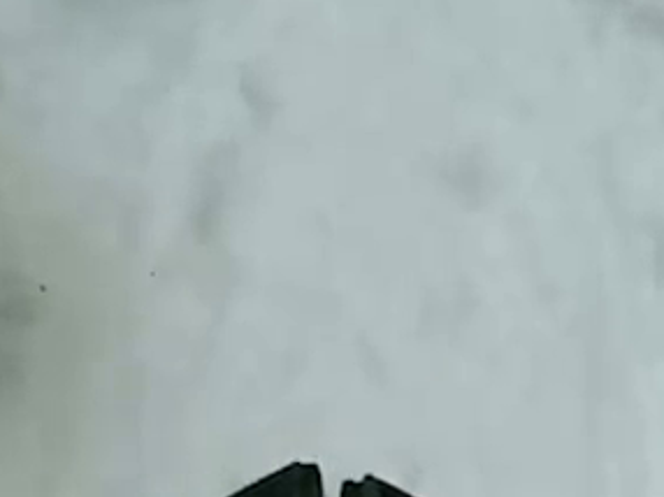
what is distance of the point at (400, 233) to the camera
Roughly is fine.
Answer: ~221mm
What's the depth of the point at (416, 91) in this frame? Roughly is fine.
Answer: ~224mm
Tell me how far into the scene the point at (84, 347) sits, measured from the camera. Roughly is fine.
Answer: ~217mm
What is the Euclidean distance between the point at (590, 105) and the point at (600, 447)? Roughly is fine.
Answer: ~73mm
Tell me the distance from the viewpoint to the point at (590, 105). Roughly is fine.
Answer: ~224mm
